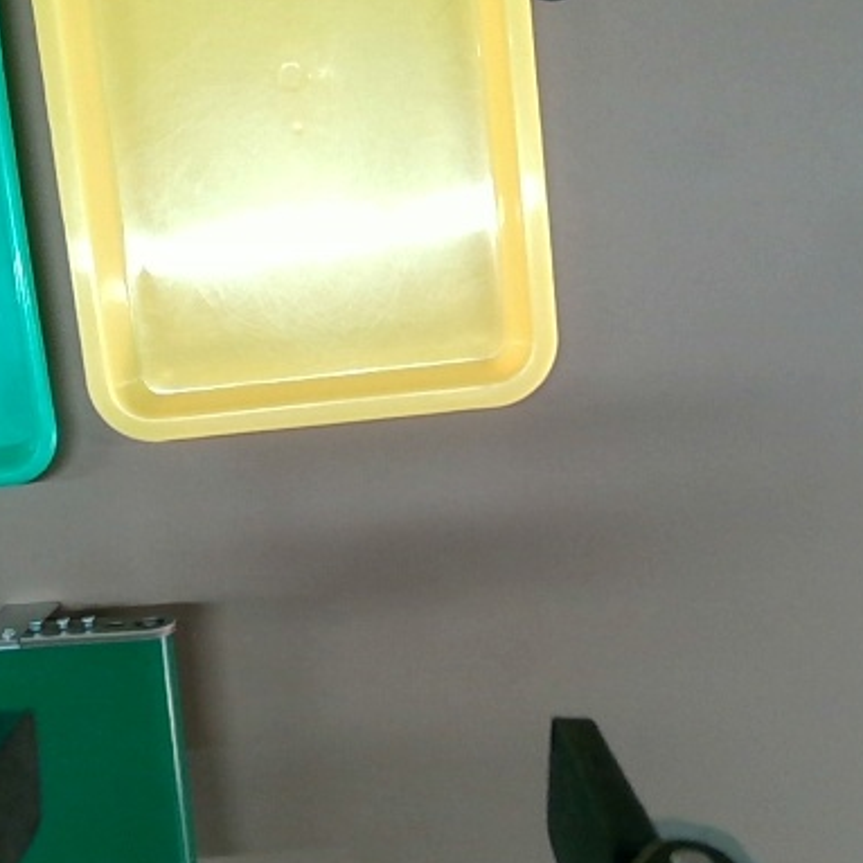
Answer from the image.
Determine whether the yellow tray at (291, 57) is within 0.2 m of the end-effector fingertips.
No

